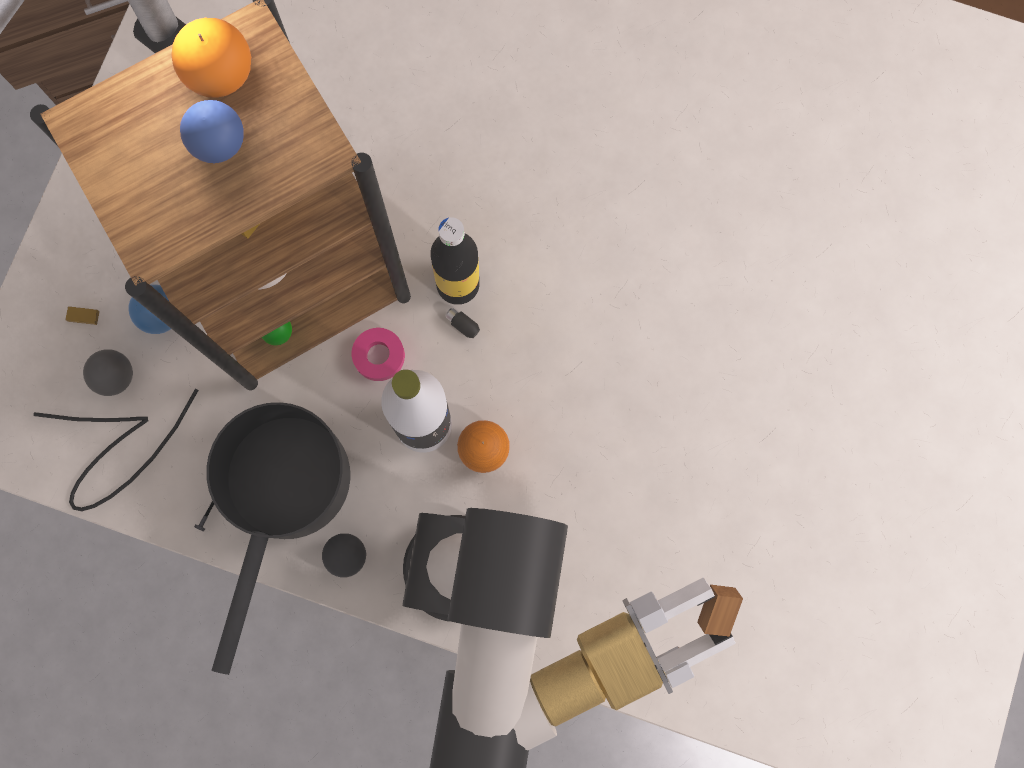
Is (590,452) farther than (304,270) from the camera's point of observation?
Yes

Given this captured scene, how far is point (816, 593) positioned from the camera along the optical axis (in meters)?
1.439

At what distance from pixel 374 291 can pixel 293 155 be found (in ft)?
1.544

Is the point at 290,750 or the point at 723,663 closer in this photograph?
the point at 723,663

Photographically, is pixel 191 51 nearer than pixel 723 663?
Yes

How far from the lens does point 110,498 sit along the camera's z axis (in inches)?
56.86

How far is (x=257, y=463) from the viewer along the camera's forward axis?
145.6 centimetres

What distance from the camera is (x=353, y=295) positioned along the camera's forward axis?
4.898 feet

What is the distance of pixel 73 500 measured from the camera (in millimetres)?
1445

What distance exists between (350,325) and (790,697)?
0.762 m

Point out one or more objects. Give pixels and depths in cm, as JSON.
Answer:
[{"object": "ball", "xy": [107, 372], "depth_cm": 141.9}]

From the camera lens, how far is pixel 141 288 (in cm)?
100.6

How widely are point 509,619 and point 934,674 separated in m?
0.691

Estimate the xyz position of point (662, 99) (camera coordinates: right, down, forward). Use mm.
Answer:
(216, -408, 1565)

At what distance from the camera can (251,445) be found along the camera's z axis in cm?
146.0

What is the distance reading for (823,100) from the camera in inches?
61.74

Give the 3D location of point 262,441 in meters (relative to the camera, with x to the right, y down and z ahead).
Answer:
(-0.334, 0.077, 1.461)

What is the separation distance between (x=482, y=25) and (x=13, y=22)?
89.8 centimetres
